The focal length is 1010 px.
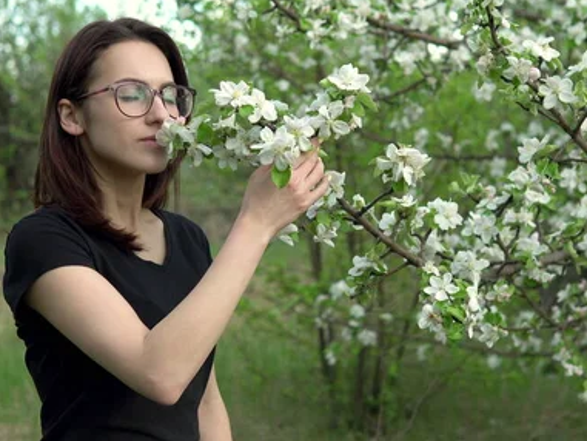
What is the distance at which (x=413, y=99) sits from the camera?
4197 millimetres

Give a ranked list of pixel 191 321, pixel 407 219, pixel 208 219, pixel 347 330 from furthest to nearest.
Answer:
1. pixel 208 219
2. pixel 347 330
3. pixel 407 219
4. pixel 191 321

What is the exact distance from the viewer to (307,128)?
5.16ft

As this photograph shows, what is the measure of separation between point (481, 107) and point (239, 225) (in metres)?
3.54

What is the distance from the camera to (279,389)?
517 cm

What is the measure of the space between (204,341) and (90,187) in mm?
488

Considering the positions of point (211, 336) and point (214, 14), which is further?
point (214, 14)

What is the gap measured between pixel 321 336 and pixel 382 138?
1.01m

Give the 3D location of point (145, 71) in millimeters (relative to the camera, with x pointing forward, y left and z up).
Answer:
(1892, 277, 278)

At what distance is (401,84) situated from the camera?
4549 mm

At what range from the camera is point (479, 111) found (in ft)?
16.3

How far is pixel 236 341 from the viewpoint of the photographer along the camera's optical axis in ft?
18.1

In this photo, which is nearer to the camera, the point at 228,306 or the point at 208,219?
the point at 228,306

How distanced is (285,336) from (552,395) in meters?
1.55

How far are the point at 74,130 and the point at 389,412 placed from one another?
3.10 meters

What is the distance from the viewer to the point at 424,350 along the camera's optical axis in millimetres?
4547

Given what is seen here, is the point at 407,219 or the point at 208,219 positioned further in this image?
the point at 208,219

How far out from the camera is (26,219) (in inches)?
69.1

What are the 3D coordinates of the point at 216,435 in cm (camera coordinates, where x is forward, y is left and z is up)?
(214, 16, -45)

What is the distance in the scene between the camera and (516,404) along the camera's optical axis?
527 centimetres

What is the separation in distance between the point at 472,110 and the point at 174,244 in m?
3.01

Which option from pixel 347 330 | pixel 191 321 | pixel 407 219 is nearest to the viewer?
pixel 191 321

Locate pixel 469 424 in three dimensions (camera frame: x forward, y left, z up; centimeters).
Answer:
(509, -89, -104)
